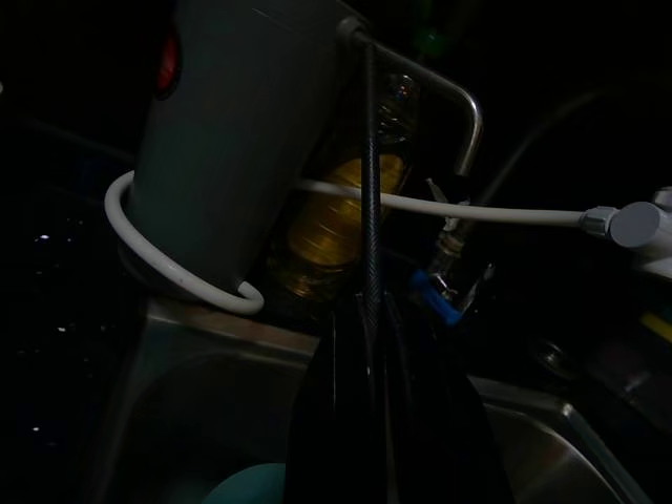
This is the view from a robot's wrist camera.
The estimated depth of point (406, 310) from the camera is 95 mm.
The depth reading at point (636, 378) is 577 mm.
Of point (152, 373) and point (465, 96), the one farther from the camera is point (152, 373).
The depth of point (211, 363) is 348 mm.
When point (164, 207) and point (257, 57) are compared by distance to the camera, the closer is point (257, 57).
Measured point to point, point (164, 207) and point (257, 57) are 116 mm apart.
